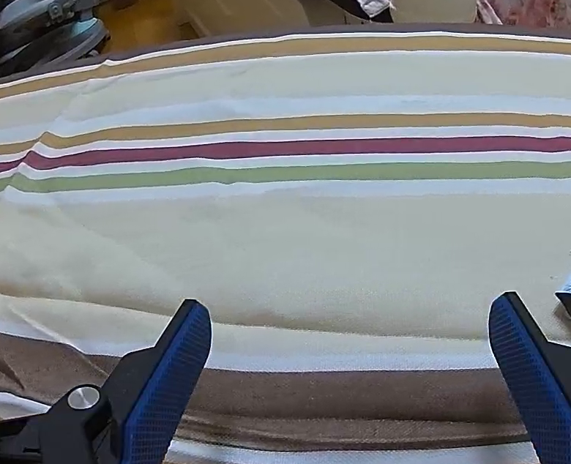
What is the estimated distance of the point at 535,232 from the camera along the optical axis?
0.162 m

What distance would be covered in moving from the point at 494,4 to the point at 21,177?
520 mm

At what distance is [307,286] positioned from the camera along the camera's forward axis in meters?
0.164

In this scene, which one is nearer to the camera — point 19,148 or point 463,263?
point 463,263

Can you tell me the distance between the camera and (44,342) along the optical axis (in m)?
0.161

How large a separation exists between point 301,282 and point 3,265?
0.149 meters

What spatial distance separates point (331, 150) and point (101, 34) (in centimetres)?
207.0

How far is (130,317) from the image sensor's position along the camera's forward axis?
0.165 metres

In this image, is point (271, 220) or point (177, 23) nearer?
point (271, 220)

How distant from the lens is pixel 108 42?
197.8 centimetres

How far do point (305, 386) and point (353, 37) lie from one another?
0.244 meters

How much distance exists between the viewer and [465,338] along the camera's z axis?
0.139 m

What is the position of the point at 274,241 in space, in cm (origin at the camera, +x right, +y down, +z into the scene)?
(-0.5, 0.4, 18.0)

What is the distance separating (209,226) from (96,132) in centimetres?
12.2

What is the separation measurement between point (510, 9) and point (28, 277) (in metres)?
0.567

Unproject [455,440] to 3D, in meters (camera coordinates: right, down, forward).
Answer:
(0.049, 0.064, 0.118)

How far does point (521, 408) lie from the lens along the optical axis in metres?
0.087

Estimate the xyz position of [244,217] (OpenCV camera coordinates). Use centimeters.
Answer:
(-1.7, -0.6, 19.2)

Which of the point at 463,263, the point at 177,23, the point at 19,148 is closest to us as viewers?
the point at 463,263

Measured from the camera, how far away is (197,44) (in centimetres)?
32.1

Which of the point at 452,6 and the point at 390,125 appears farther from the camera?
the point at 452,6

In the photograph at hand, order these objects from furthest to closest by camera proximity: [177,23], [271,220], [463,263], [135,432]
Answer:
[177,23] → [271,220] → [463,263] → [135,432]

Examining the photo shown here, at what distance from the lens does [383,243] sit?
0.564 feet
